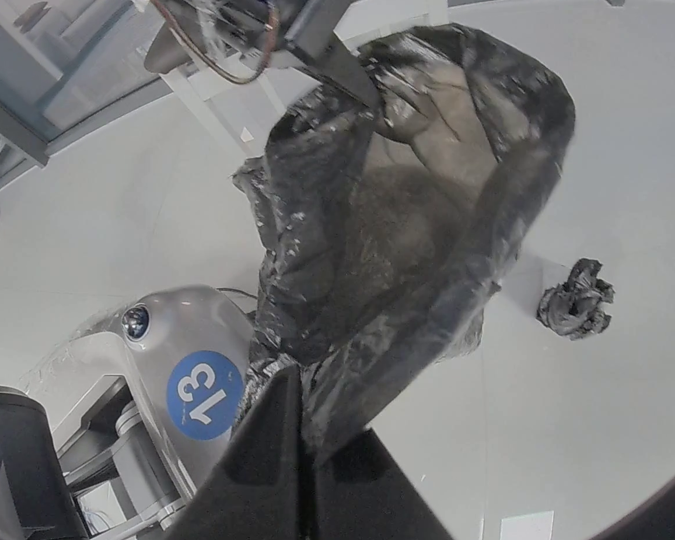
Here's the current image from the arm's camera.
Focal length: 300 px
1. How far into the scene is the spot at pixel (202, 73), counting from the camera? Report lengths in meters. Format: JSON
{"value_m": 0.301}
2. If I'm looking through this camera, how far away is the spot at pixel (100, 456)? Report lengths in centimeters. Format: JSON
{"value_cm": 36.3}
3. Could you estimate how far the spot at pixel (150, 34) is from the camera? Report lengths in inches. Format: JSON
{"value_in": 33.0}
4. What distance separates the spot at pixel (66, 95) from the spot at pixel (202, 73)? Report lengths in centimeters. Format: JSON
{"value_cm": 153.9}
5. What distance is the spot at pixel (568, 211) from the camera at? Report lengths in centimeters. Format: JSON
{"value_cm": 49.7}
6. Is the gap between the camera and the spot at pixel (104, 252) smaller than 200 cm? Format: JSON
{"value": true}
